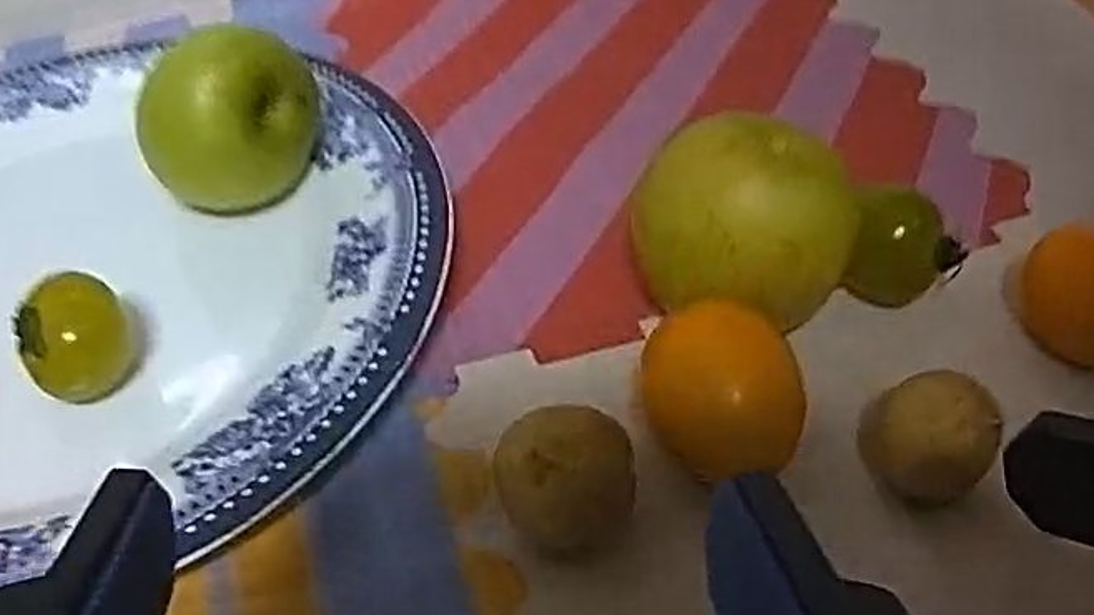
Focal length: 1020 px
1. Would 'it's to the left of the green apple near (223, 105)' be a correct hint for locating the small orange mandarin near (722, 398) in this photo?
No
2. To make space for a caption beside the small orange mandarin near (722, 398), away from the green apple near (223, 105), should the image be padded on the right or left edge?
Right
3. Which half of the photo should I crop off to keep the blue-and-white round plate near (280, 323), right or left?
Right
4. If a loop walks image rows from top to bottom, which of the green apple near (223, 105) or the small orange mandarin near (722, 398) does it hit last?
The small orange mandarin
